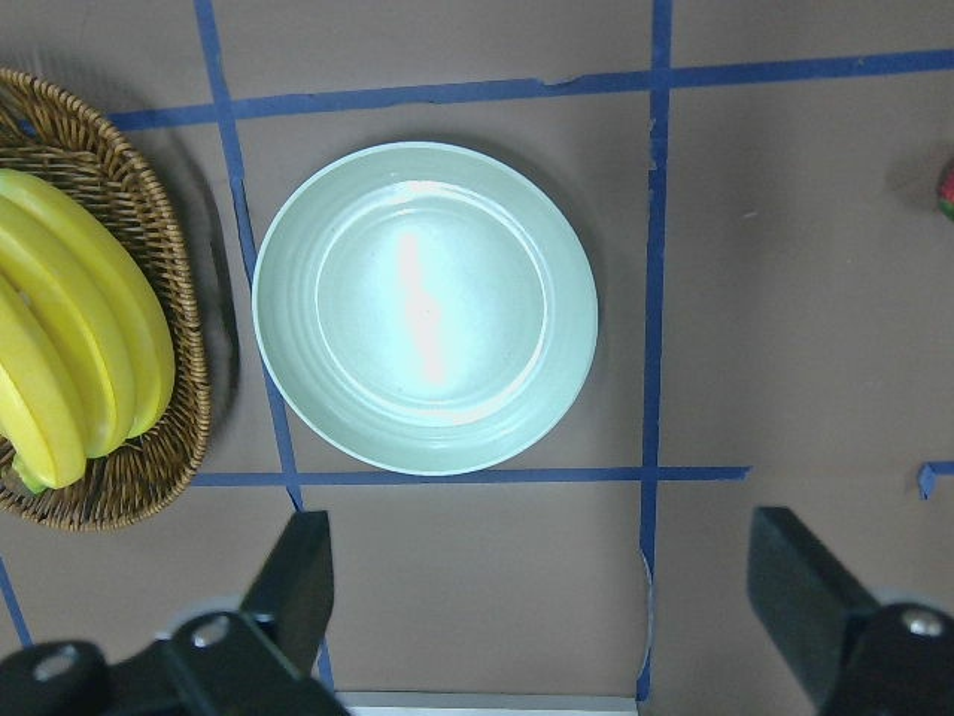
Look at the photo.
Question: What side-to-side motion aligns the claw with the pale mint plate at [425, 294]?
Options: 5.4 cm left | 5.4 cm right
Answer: 5.4 cm left

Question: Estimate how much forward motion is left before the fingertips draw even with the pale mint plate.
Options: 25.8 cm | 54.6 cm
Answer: 25.8 cm

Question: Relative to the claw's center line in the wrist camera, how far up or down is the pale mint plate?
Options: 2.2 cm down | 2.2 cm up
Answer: 2.2 cm up

